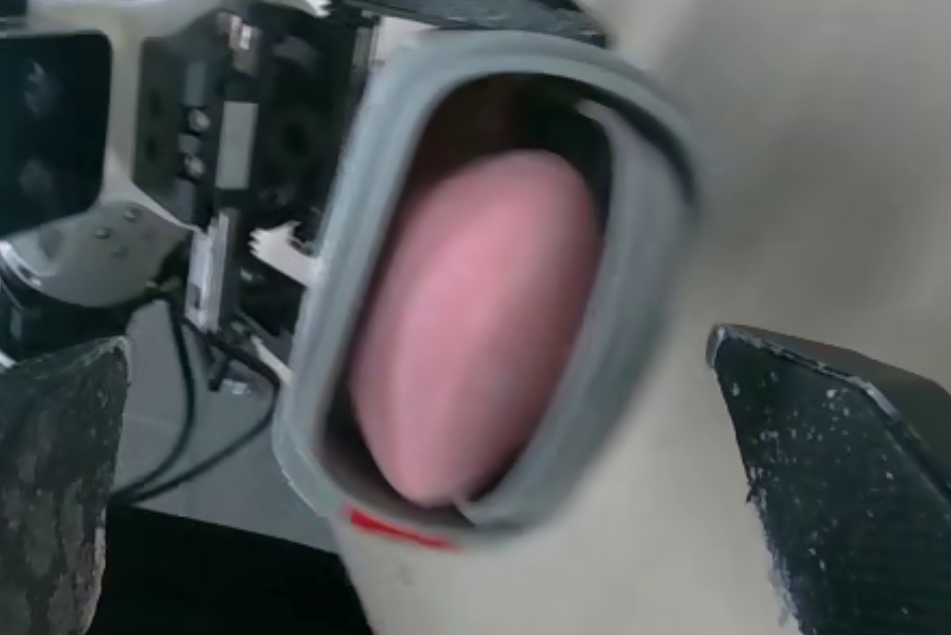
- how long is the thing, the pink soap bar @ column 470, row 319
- 4.4 centimetres
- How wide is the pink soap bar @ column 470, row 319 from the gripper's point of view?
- 2.4 centimetres
